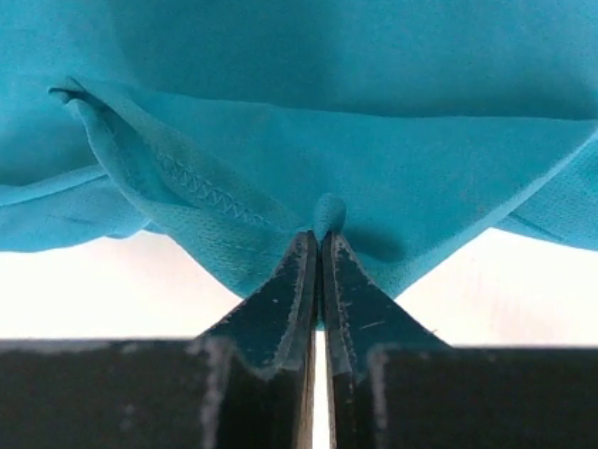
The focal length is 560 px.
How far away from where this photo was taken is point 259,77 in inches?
8.73

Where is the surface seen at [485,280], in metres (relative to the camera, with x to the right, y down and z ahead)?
(0.079, 0.024, 0.235)

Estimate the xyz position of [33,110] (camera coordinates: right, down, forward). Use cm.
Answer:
(-11.3, -4.9, 23.7)

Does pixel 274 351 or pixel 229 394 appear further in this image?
pixel 274 351

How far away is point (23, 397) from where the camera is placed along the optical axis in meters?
0.03

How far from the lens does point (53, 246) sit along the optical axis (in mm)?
247

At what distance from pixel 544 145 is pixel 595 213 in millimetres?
35

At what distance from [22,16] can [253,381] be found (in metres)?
0.24

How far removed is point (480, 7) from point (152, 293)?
0.19 metres

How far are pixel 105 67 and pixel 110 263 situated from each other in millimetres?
90

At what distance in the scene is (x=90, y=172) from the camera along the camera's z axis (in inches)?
9.15

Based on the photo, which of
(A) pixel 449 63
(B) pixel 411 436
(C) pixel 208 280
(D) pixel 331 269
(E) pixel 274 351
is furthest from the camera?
(C) pixel 208 280

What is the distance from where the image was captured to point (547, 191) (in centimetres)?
20.7

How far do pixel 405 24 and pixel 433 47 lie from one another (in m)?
0.01

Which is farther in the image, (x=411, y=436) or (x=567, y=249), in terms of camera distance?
(x=567, y=249)

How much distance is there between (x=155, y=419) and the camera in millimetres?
33

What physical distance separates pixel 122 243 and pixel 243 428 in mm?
228

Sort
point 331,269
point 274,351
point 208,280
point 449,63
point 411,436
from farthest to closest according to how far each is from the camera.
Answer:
point 208,280
point 449,63
point 331,269
point 274,351
point 411,436

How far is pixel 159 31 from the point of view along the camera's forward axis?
0.727 feet

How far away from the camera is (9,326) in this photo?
0.28 m

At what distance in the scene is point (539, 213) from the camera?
0.683 ft

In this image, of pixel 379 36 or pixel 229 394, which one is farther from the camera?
pixel 379 36

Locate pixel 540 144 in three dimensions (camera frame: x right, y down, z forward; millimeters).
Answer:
(89, -29, 198)
